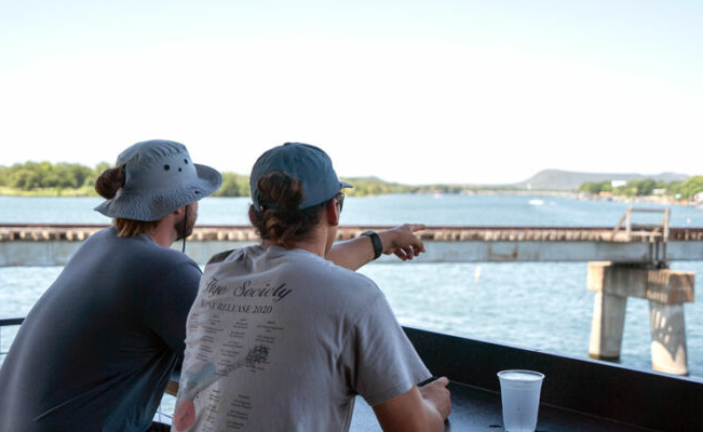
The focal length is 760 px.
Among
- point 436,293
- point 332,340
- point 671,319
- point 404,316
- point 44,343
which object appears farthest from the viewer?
point 436,293

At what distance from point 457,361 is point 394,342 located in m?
1.07

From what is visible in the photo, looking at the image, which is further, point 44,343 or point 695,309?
point 695,309

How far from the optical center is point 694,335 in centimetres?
3588

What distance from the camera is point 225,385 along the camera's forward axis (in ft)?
4.76

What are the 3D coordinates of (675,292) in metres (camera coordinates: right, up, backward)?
(9.02, -2.12, -20.77)

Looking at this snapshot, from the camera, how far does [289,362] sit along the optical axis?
141cm

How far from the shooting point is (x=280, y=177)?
1.61 m

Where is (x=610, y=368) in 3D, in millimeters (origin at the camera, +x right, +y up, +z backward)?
(714, -421, -2053)

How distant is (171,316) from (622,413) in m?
1.23

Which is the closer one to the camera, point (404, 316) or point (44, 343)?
point (44, 343)

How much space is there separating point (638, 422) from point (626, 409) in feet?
0.15

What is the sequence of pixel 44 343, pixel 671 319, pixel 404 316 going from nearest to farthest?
pixel 44 343 < pixel 671 319 < pixel 404 316

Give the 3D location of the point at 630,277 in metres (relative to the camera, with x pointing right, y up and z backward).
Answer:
(8.32, -1.82, -22.32)

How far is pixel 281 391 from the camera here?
140 cm

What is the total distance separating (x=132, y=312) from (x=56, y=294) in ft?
0.69

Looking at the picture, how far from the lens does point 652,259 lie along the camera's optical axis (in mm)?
21620

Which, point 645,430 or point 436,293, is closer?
point 645,430

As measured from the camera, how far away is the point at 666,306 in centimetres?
2180

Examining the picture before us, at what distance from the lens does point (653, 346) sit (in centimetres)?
2256

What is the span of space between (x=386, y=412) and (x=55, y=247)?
56.8ft

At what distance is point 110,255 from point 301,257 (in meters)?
0.69

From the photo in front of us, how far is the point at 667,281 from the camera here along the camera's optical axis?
21.1 metres
